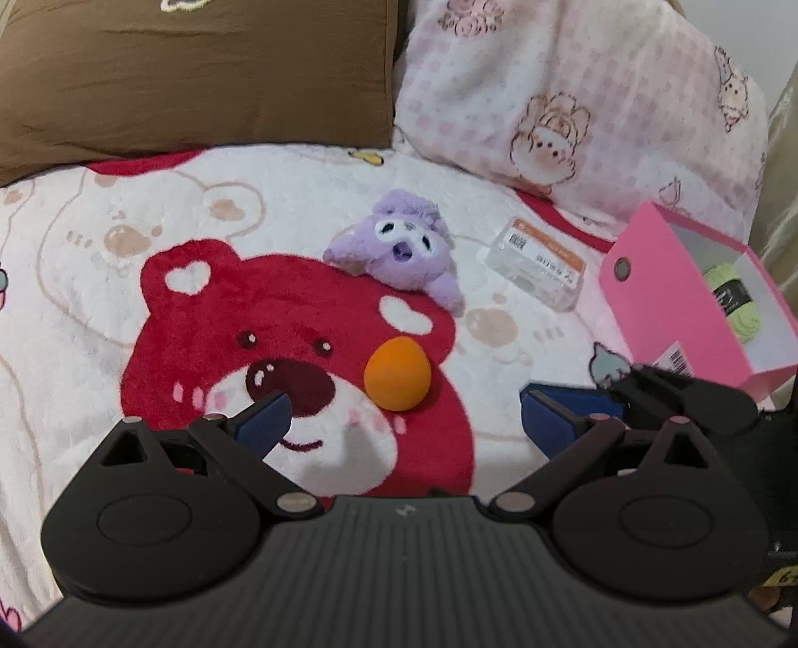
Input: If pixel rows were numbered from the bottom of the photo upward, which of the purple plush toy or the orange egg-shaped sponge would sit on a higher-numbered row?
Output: the purple plush toy
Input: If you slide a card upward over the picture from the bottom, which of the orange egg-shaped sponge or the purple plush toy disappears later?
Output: the purple plush toy
